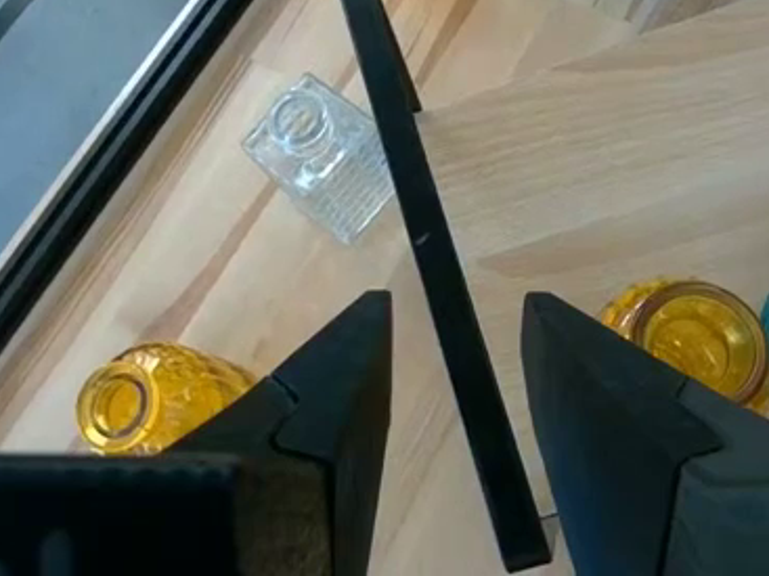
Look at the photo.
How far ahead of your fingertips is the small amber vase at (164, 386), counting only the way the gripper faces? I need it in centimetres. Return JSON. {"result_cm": 14.2}
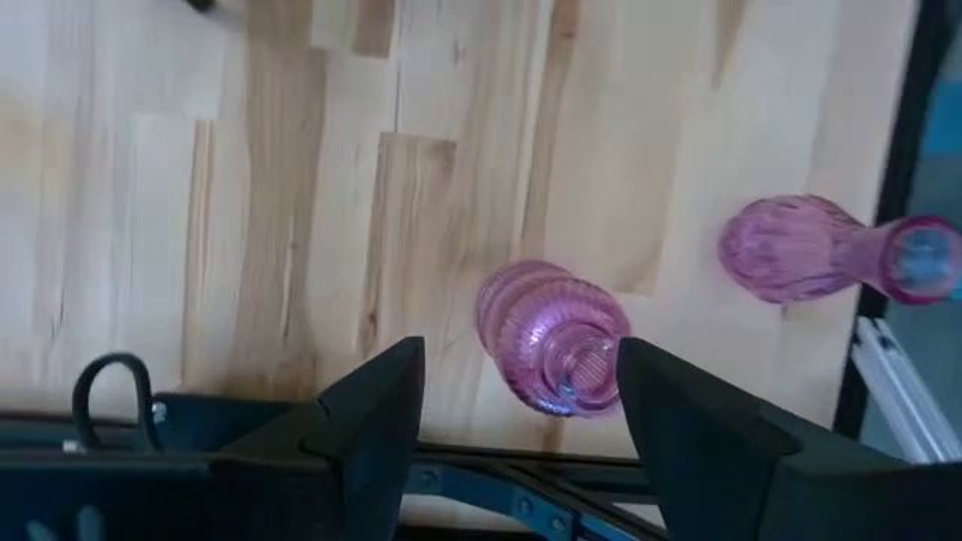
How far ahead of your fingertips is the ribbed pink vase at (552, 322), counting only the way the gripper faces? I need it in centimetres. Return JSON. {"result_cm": 7.9}
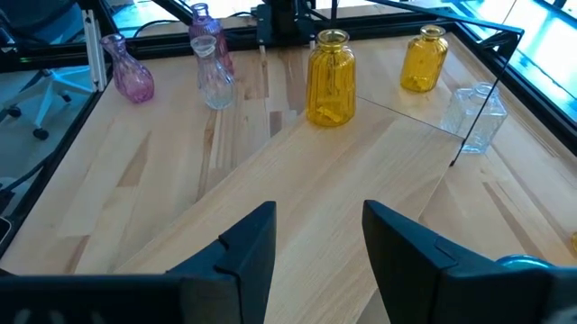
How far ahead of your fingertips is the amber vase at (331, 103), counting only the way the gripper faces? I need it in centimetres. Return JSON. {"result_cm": 27.0}
